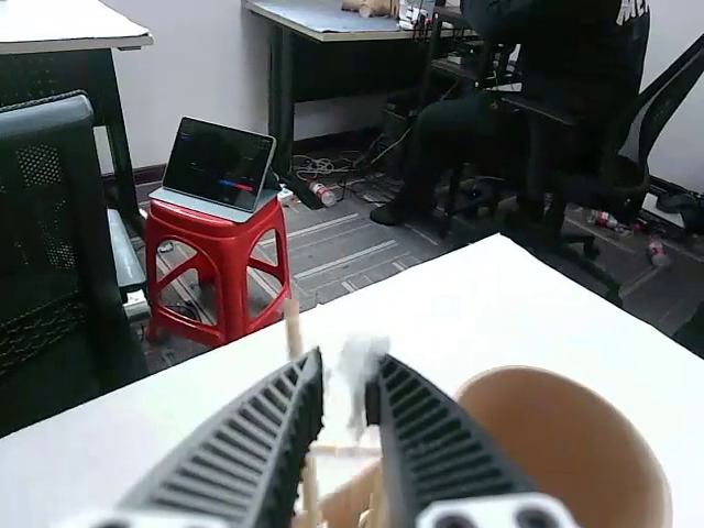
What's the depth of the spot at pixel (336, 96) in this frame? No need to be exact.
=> roughly 2.2 meters
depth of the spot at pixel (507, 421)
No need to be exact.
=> roughly 0.2 meters
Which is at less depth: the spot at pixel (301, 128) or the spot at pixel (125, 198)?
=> the spot at pixel (125, 198)
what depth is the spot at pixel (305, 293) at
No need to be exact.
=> roughly 1.6 meters
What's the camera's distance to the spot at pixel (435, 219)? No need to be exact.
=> roughly 2.1 meters
